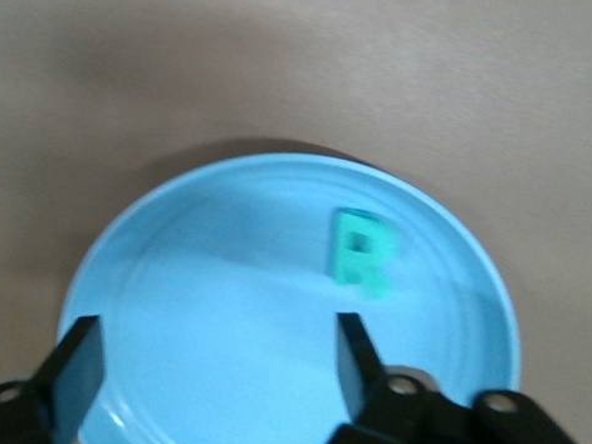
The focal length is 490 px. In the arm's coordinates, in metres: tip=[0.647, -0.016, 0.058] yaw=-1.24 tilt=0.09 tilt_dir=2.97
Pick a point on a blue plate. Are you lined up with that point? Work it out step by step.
Blue plate: pixel (172, 262)
Where the gripper would land: (231, 257)
Gap right in the image ≈ -0.026 m
Gap up in the image ≈ -0.003 m
Image right, in the arm's axes = (cos(yaw), sin(yaw)) = (cos(-1.24), sin(-1.24)) = (0.325, -0.946)
Image up, in the arm's axes = (-sin(yaw), cos(yaw)) = (0.946, 0.325)
Move = gap right * image right + gap up * image up = -0.026 * (0.325, -0.946) + (-0.003) * (0.946, 0.325) = (-0.011, 0.024) m
Goal = tip + move = (0.647, -0.016) + (-0.011, 0.024) = (0.636, 0.008) m
Distance to move = sqrt((-0.011)^2 + 0.024^2) = 0.026 m
Lined up (within 0.02 m)? 0.026 >= 0.02, so no
